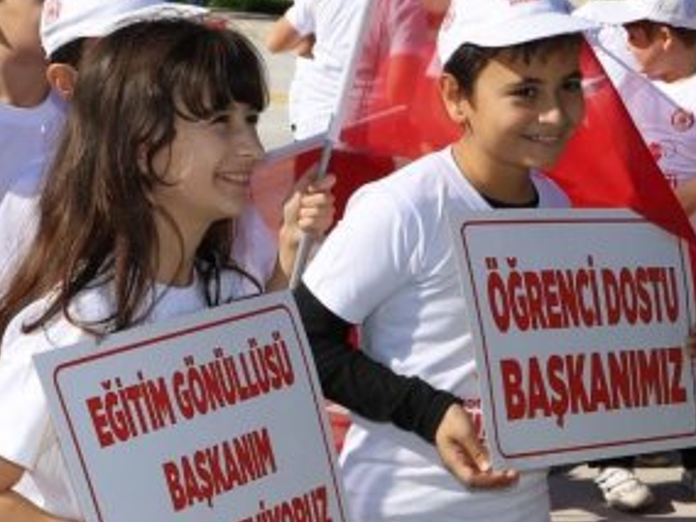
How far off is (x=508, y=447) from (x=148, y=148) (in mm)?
813

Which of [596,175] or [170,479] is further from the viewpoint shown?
[596,175]

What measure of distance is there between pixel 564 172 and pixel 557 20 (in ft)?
3.00

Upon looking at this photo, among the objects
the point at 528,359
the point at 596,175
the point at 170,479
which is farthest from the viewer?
the point at 596,175

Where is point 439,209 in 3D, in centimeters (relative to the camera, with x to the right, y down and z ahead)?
(16, -9, 346)

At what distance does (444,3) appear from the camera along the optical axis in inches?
169

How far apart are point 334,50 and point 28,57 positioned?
9.69 ft

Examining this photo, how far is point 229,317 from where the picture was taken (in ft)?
10.0

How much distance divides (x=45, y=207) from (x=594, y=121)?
1.60 meters

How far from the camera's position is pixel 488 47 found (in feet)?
11.4

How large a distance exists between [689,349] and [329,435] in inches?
34.1

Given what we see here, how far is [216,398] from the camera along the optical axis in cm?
302

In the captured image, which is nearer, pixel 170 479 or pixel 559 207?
pixel 170 479

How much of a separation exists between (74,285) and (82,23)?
0.91 metres

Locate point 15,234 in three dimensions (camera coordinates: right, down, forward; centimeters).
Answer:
(-59, -5, 375)

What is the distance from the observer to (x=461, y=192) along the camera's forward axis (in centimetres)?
351

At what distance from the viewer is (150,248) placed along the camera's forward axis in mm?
3055

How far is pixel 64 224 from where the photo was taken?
305 centimetres

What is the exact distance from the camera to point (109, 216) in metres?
3.04

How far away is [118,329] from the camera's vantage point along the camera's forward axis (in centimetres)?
297

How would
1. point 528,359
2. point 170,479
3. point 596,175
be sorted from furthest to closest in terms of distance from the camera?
point 596,175, point 528,359, point 170,479

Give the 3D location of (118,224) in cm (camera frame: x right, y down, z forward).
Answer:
(-33, -5, 304)

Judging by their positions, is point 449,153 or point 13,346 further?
point 449,153
